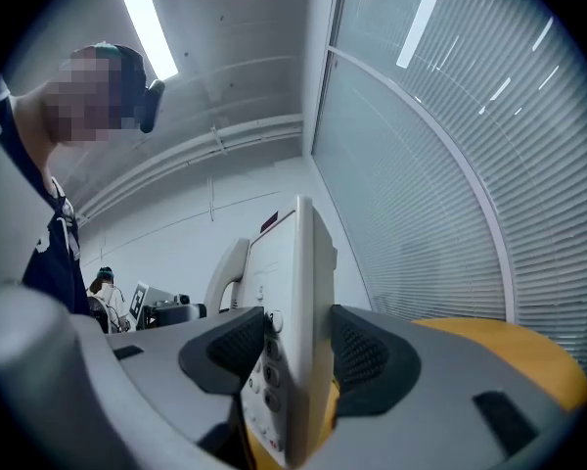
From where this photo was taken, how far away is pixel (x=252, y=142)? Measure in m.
1.64m
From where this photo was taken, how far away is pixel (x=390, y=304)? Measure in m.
0.91m
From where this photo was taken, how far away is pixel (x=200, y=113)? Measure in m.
1.51m
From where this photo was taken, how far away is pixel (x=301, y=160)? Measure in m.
1.95m
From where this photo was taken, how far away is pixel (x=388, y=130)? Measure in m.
0.56m
